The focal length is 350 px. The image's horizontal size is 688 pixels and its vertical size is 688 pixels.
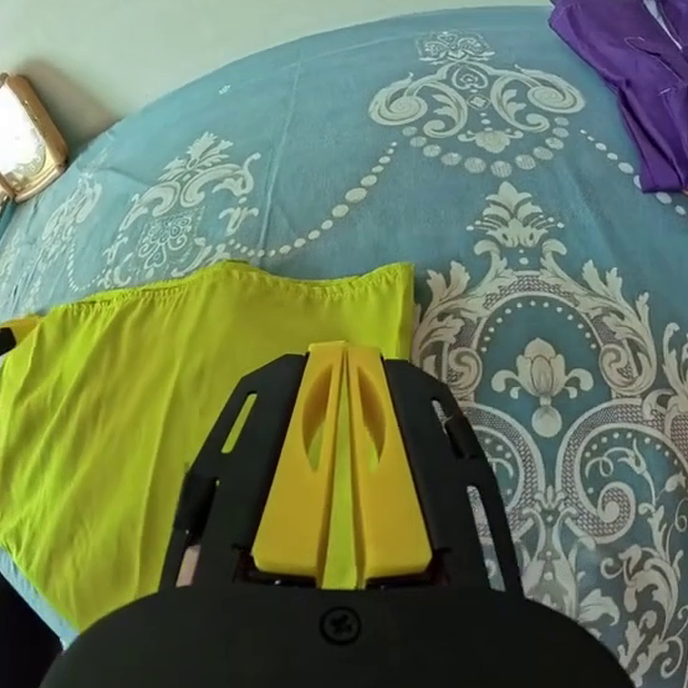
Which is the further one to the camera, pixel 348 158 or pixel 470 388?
pixel 348 158

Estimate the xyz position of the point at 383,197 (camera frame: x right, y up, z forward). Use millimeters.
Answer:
(44, 163, 367)

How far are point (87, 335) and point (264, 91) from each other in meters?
0.54

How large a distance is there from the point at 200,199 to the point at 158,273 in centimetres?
13.5

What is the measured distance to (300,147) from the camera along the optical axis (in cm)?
45.8

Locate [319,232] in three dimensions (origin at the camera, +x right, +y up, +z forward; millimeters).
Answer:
(-28, 126, 378)

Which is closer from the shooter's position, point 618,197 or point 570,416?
point 570,416

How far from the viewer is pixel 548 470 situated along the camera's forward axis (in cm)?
21.7

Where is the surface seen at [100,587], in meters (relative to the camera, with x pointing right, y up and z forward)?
(-0.275, -0.271, 0.272)

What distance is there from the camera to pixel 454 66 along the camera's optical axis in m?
0.44

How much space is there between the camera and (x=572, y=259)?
27.2cm

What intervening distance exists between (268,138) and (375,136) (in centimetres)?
18.6

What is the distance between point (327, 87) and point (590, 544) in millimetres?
690

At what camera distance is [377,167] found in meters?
0.39

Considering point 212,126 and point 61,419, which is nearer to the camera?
point 61,419

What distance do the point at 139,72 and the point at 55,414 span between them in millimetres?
944

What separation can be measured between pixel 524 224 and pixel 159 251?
0.49 metres

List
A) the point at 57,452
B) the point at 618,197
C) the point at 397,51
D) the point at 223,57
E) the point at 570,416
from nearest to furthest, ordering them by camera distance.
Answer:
the point at 570,416 → the point at 618,197 → the point at 57,452 → the point at 397,51 → the point at 223,57

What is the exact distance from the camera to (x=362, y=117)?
17.37 inches

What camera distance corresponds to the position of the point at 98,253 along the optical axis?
1.831 feet

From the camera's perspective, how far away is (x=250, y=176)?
0.47 metres

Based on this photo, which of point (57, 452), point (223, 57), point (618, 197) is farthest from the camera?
point (223, 57)

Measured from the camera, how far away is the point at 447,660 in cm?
3.8
